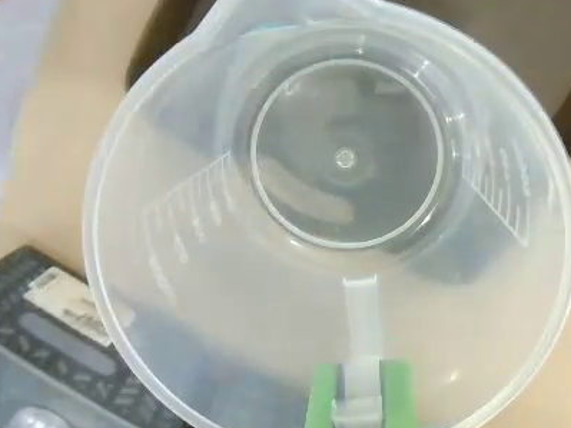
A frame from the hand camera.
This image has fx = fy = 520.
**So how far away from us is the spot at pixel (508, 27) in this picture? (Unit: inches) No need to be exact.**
12 inches from the camera.

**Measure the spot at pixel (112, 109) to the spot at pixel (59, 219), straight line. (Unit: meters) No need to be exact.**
Estimated: 0.11 meters.

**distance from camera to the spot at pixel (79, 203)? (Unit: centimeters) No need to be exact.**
It's 41 centimeters away.

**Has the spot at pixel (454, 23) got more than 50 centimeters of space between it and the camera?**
Nope

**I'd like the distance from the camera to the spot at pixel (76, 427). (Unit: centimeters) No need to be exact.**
It's about 50 centimeters away.

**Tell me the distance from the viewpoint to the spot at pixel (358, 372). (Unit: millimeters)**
Maybe 128 millimeters.

